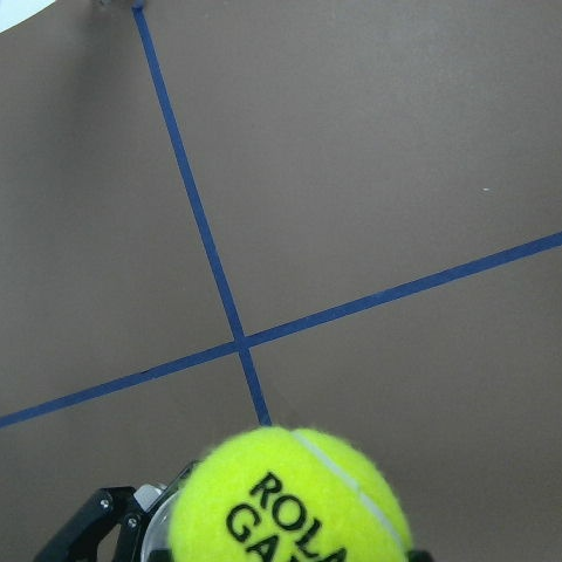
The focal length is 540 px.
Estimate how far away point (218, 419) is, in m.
0.474
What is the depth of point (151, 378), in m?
0.494
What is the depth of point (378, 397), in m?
0.443
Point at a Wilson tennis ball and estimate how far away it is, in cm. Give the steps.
Pixel: (280, 494)
Edge pixels: (178, 494), (392, 494)
Apparent span = 392 - 178 = 214 px
True span: about 5.2 cm
Depth = focal length * true span / apparent span = 540 * 5.2 / 214 = 13.1 cm
